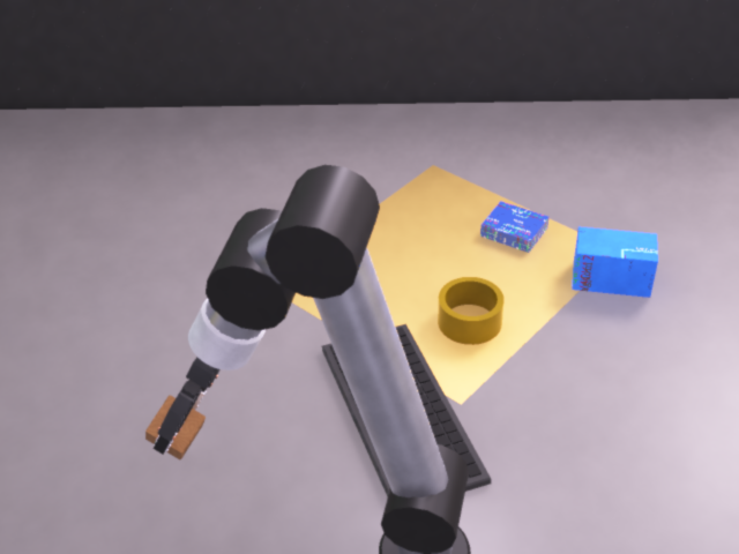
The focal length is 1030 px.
From the camera, how far is the box seen at (x=514, y=226)?
Its depth is about 165 cm.

From the camera, how far is the spot at pixel (x=604, y=263)?
Its depth is about 153 cm.

From the camera, how far is the spot at pixel (x=86, y=95)?
Its depth is about 200 cm.

